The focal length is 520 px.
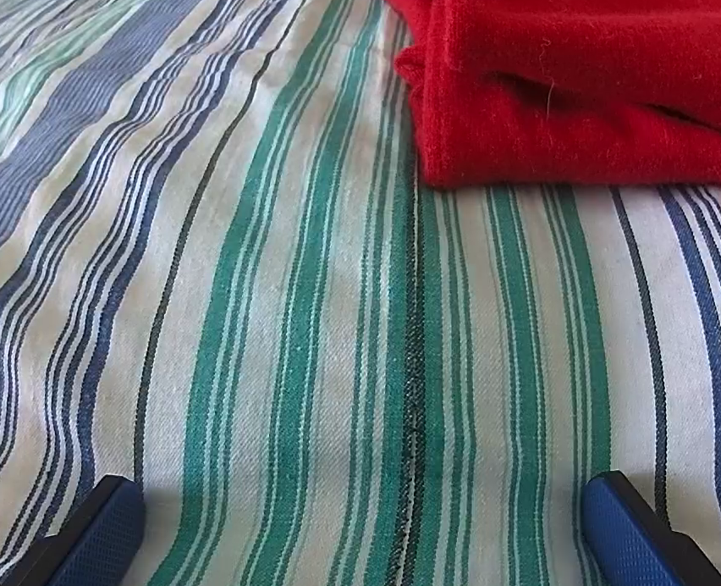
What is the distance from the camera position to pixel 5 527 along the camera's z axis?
3.58 inches

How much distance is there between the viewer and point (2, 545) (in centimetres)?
8.8

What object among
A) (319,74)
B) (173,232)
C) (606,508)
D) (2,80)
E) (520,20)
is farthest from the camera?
(2,80)

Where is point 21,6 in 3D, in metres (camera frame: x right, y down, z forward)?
(-0.463, -0.406, 0.529)

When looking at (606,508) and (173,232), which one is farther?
(173,232)

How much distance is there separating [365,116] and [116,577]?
14.6 cm

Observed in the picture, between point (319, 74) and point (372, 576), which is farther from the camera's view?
point (319, 74)

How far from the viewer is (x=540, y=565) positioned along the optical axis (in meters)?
0.083

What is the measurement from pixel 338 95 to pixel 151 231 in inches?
3.13

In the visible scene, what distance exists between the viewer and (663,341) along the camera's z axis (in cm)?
10.1

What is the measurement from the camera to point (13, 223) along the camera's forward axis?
158 millimetres

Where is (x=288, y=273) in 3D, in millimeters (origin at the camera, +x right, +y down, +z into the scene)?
(-17, -5, 124)

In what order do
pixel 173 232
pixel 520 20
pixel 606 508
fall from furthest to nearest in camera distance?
pixel 173 232 → pixel 520 20 → pixel 606 508

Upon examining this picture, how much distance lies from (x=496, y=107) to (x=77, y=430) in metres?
0.134

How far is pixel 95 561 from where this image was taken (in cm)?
7.7

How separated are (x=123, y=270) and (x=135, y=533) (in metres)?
0.071

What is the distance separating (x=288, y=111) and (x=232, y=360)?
97mm

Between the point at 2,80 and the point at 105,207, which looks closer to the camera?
the point at 105,207

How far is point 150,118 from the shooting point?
18.6 cm

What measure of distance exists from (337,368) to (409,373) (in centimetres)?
1.5

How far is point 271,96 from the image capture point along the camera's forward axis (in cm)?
17.9

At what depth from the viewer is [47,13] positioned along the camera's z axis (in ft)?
1.302

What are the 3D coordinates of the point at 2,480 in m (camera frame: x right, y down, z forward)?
(-0.087, 0.044, 0.099)
